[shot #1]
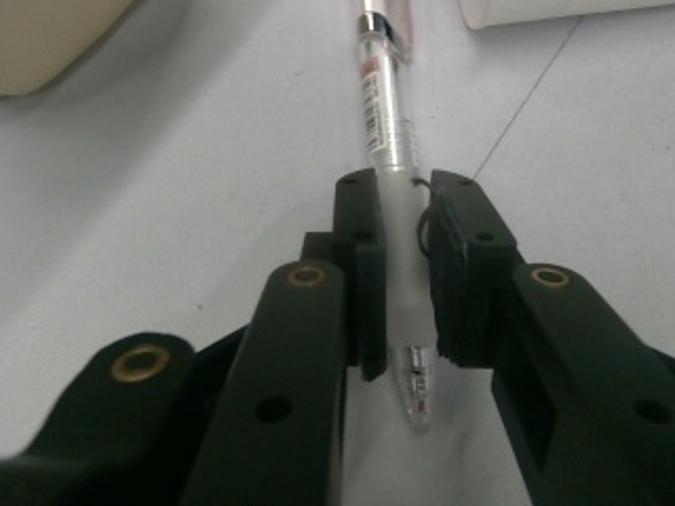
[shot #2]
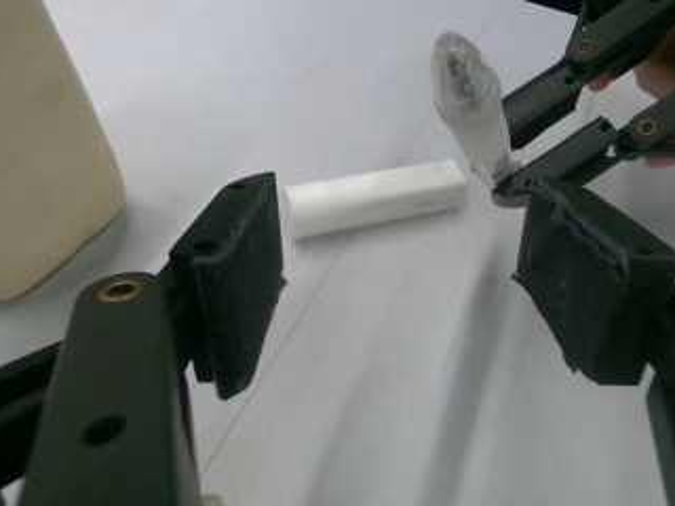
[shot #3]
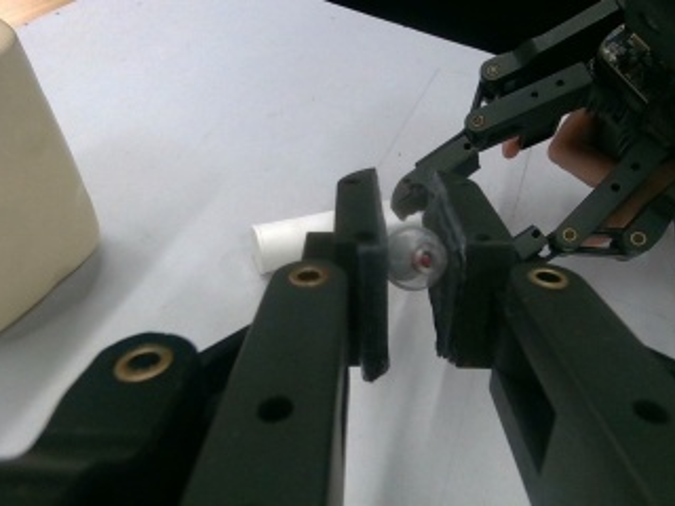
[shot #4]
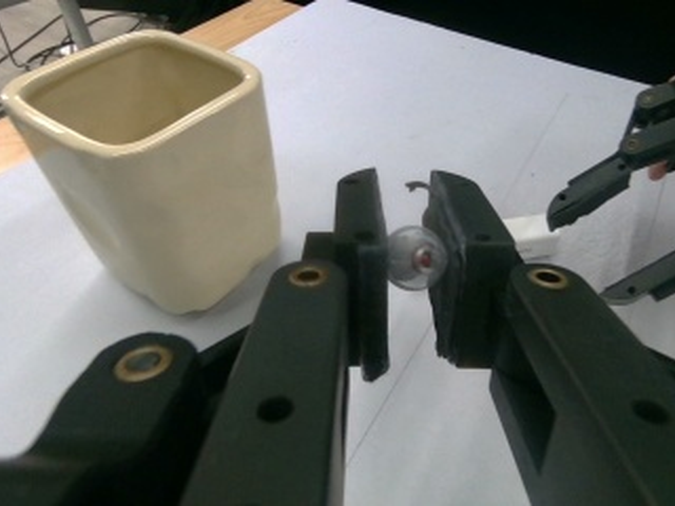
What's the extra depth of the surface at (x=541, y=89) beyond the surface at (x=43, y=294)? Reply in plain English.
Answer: by 14.4 centimetres
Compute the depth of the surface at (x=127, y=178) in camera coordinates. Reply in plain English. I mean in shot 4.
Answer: 16.9 centimetres, roughly.
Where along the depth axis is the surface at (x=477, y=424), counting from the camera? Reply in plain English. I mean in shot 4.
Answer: 20.4 centimetres from the camera.
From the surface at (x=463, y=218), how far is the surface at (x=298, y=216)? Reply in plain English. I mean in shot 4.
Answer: Straight line: 20.5 centimetres.
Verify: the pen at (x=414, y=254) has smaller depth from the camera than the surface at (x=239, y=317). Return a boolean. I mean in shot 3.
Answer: true
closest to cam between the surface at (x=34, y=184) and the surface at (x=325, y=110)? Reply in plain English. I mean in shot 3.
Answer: The surface at (x=34, y=184) is closest.
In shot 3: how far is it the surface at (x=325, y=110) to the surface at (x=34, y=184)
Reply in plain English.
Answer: ~20.1 centimetres
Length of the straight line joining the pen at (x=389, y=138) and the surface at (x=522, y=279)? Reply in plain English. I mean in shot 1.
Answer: Close to 4.6 centimetres.
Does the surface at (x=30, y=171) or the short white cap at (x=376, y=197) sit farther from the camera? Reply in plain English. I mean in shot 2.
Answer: My answer is the short white cap at (x=376, y=197).
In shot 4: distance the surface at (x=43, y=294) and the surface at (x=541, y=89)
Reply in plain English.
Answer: They're about 40.9 centimetres apart.
